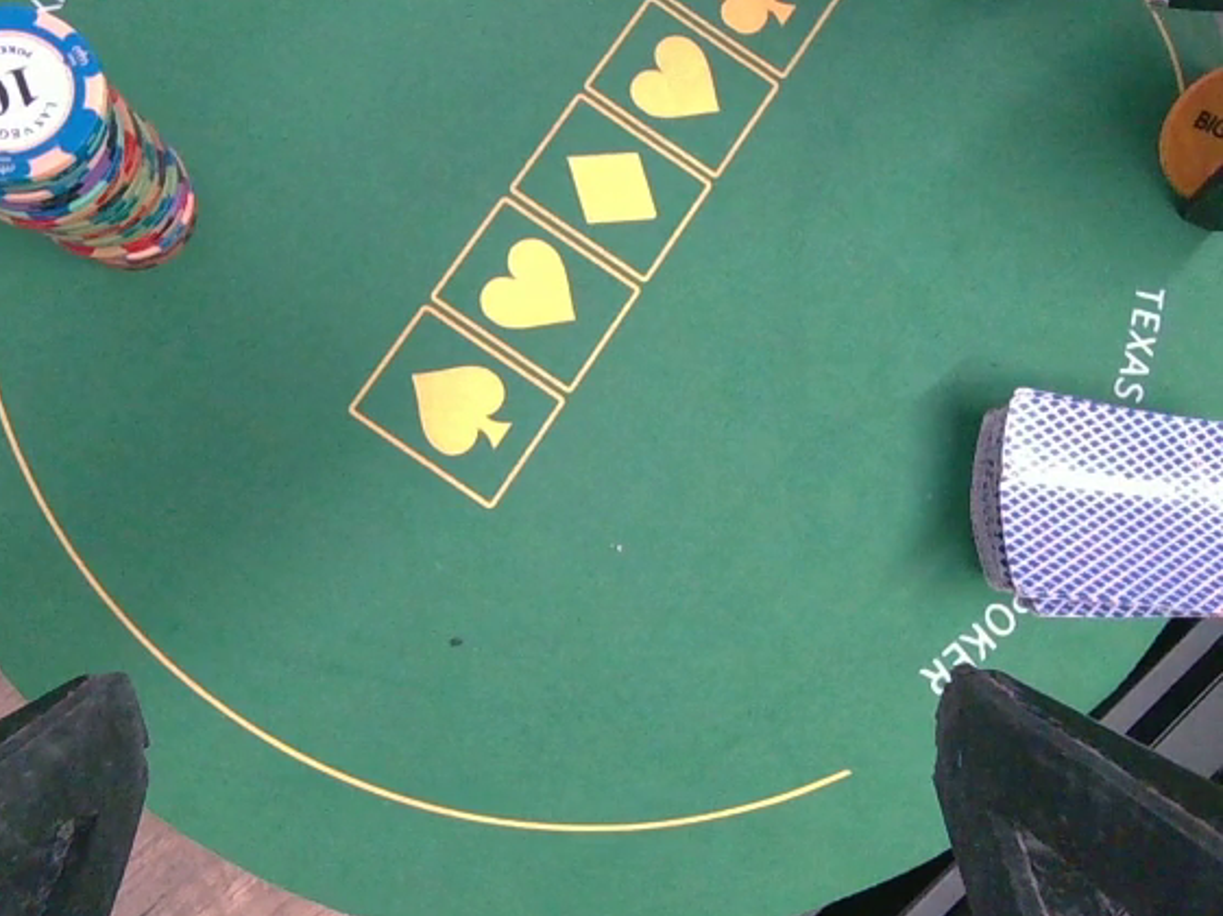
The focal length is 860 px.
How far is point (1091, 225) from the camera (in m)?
0.303
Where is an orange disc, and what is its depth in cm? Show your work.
Position in the image: (1191, 136)
Edge pixels: (1191, 86), (1191, 195)
Size in pixels = 195 - 86 = 109 px
True size ~ 3.8 cm
Distance = focal length * true size / size in pixels = 860 * 3.8 / 109 = 30.0 cm
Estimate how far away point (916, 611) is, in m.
0.280
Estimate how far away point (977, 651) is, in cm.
28.0
